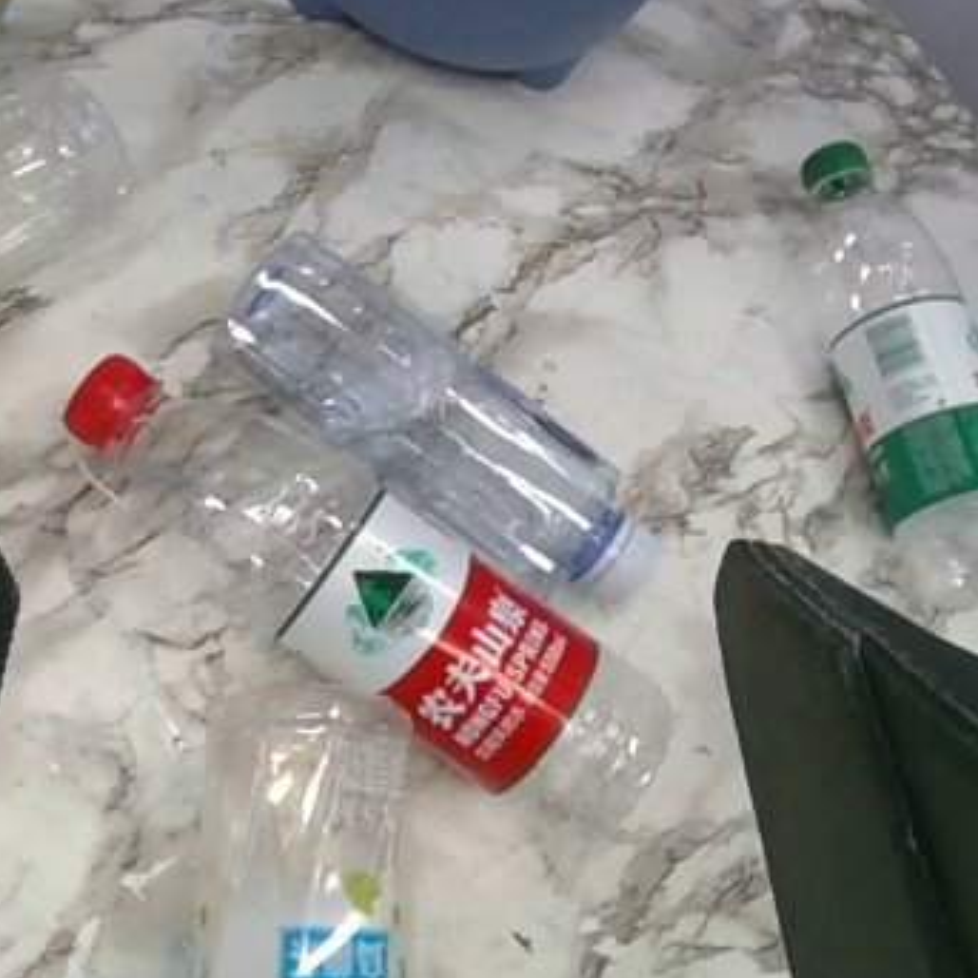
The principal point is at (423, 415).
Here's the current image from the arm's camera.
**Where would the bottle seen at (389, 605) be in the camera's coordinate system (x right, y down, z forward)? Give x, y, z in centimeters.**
(-1.0, 6.0, 39.0)

